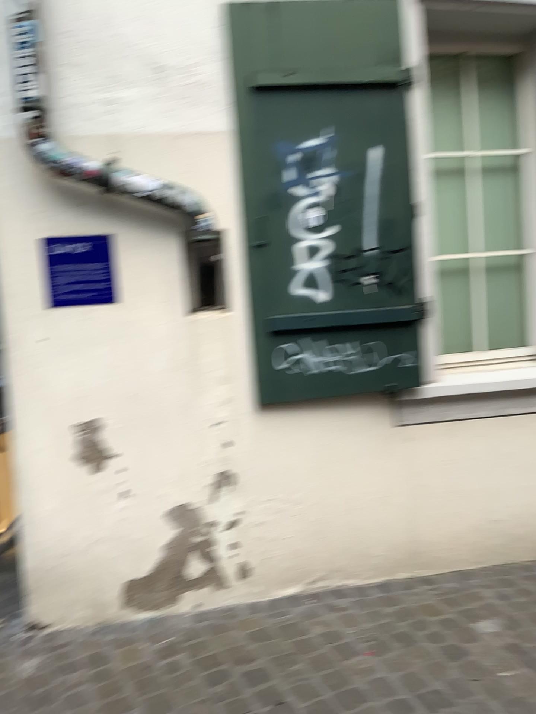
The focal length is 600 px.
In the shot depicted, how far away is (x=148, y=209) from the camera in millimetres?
2445

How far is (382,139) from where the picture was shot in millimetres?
2535

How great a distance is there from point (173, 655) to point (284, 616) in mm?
480

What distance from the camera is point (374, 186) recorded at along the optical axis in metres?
2.54

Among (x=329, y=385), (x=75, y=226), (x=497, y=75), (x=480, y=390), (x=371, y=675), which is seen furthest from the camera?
(x=497, y=75)

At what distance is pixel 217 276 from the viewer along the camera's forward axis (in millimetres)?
2508

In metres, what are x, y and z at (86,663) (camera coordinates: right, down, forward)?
(-0.66, 1.15, 2.18)

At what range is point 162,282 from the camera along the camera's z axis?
8.12ft

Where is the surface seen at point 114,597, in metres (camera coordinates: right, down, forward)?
(-0.64, 1.04, 2.49)

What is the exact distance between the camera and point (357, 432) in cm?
266

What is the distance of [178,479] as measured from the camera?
252cm

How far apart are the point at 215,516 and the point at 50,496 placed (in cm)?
68

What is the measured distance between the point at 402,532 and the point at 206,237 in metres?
1.59

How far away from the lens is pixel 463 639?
2217mm

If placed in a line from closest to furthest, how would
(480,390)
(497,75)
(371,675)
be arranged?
1. (371,675)
2. (480,390)
3. (497,75)

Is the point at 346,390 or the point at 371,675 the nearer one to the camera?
the point at 371,675

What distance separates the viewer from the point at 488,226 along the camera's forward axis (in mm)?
3082

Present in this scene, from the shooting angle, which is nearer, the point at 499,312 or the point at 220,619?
the point at 220,619

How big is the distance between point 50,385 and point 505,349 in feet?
7.45

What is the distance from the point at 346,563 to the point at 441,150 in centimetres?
206

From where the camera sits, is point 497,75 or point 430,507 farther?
point 497,75

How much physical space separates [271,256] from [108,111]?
872 mm

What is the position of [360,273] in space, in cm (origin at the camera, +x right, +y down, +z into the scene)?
(40, -32, 255)
